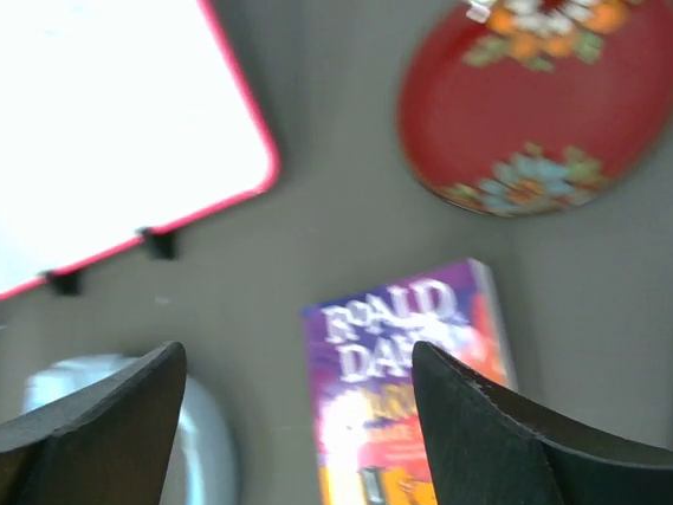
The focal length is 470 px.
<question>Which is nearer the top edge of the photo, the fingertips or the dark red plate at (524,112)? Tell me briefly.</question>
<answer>The dark red plate at (524,112) is closer to the top edge than the fingertips.</answer>
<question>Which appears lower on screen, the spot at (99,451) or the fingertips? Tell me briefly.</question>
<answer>In the frame, the spot at (99,451) appears lower than the fingertips.</answer>
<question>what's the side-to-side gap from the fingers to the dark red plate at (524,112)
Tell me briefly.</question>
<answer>Estimate: 13.4 cm right.</answer>
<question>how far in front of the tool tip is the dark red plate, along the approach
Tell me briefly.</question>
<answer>Looks like 17.9 cm.</answer>
